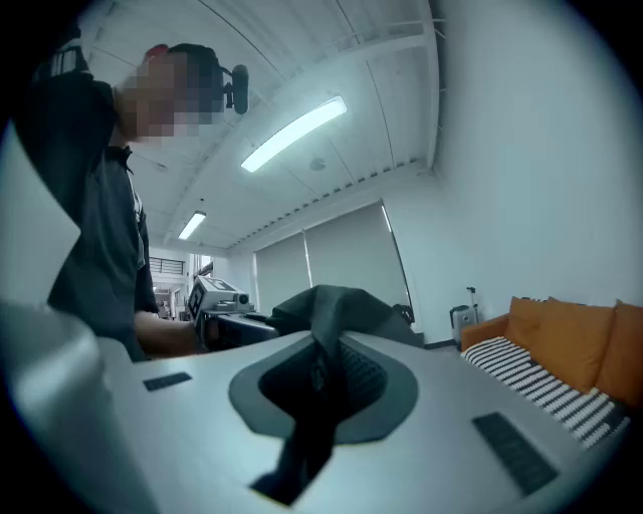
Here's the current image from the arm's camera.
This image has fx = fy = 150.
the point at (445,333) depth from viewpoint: 1.64 m.
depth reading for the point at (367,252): 2.48 m.
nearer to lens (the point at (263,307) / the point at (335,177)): The point at (335,177).
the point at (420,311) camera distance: 1.84 m.
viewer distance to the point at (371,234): 2.49 m.
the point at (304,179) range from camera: 2.21 m.
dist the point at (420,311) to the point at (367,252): 1.22 m.
